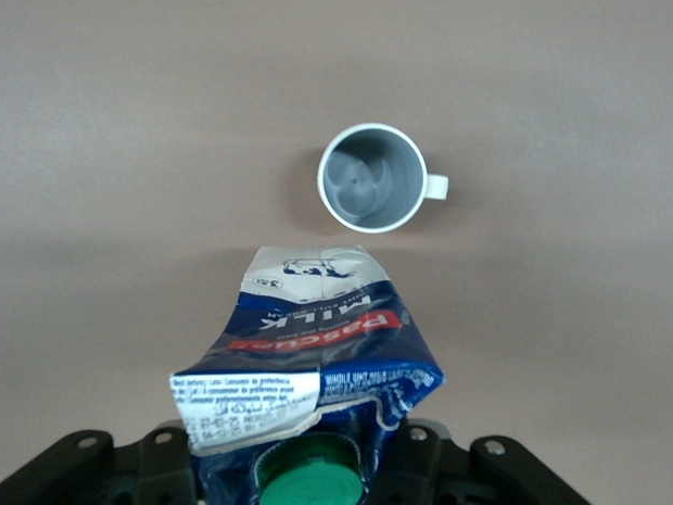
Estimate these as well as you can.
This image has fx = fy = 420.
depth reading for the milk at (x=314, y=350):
11.7 cm
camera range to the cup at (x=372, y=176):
41.2 cm
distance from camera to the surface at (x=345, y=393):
10.5 cm
